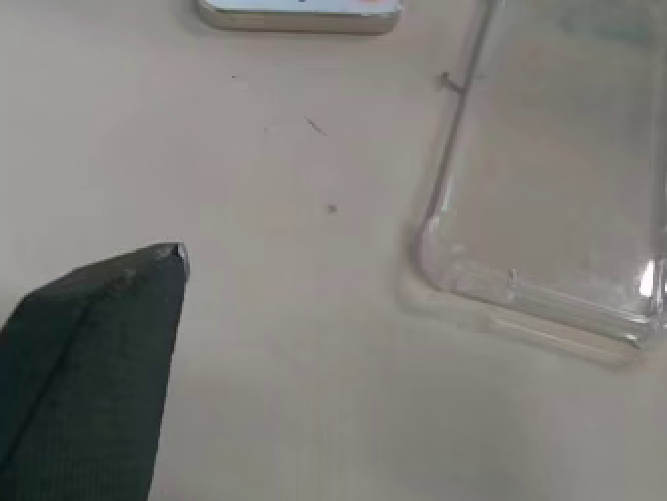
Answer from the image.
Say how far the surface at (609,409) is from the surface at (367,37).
~0.118 meters
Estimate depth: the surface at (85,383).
~0.072 meters
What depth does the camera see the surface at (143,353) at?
~0.088 meters
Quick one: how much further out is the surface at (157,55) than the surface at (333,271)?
~0.031 meters
